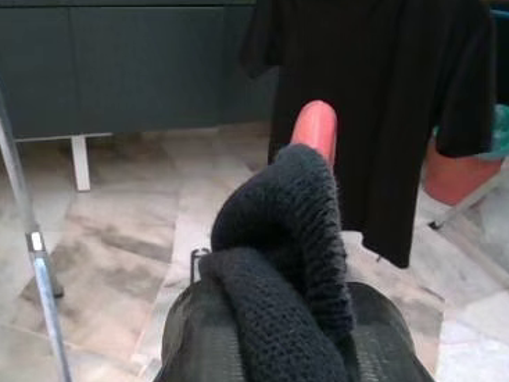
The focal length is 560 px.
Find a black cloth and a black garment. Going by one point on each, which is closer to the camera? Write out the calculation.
Black cloth: at (276, 259), depth: about 8.1 cm
Black garment: at (371, 29), depth: about 92.9 cm
Comparison: 8.1 < 92.9
Answer: black cloth
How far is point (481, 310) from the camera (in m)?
1.32
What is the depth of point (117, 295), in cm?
128.1
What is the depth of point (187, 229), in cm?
151.2
